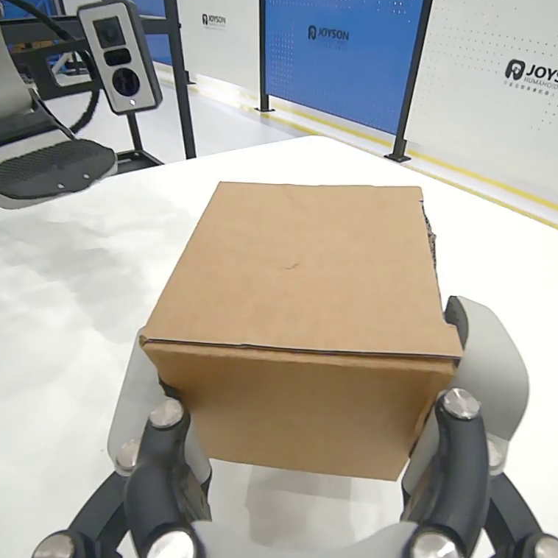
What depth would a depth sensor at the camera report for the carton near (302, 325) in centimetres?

In this image, the depth of the carton near (302, 325) is roughly 9.1 centimeters.

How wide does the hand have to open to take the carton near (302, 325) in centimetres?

The carton near (302, 325) measures 8.0 centimeters across.

